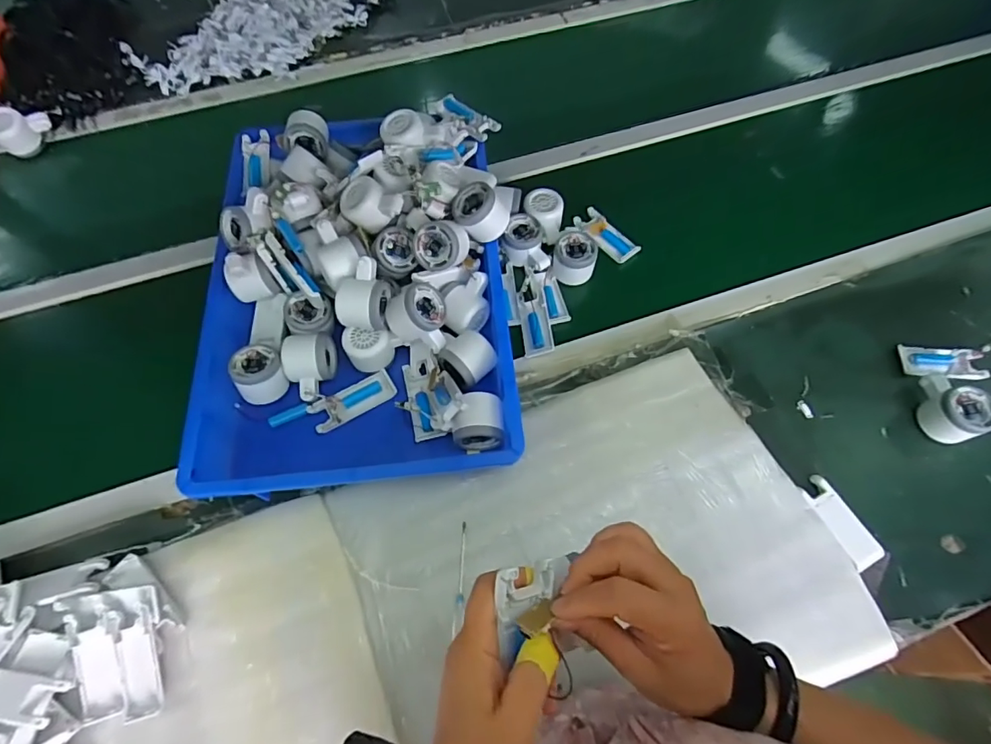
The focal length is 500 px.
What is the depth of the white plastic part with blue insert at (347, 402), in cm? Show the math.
Edge pixels: (315, 427), (395, 387)
Real size ≈ 11.2 cm
Size in pixels = √((395 − 315)² + (427 − 387)²) = 89 px
Depth = focal length × real size ÷ size in pixels = 500 × 11.2 ÷ 89 = 62.9 cm
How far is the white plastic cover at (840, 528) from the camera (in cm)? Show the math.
Edge pixels: (810, 476), (874, 564)
Real size ≈ 12.2 cm
Size in pixels = √((874 − 810)² + (564 − 476)²) = 109 px
Depth = focal length × real size ÷ size in pixels = 500 × 12.2 ÷ 109 = 56.0 cm
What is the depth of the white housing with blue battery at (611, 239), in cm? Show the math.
Edge pixels: (575, 216), (627, 261)
Real size ≈ 10.2 cm
Size in pixels = √((627 − 575)² + (261 − 216)²) = 69 px
Depth = focal length × real size ÷ size in pixels = 500 × 10.2 ÷ 69 = 73.9 cm
